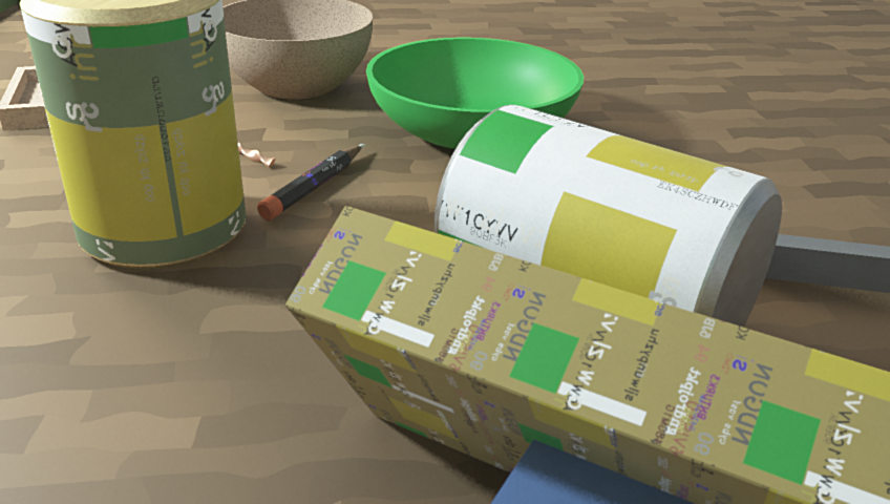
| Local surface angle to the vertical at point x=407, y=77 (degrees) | 36 |
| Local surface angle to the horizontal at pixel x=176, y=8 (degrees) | 45 |
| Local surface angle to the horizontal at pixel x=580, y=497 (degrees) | 0 |
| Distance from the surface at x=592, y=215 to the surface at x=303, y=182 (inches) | 6.9 |
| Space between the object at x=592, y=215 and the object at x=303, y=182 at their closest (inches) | 3.8 |
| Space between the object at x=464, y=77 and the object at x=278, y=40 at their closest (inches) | 0.8 |
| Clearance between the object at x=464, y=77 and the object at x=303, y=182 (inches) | 0.8 |
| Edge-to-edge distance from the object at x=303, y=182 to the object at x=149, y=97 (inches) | 0.2 |
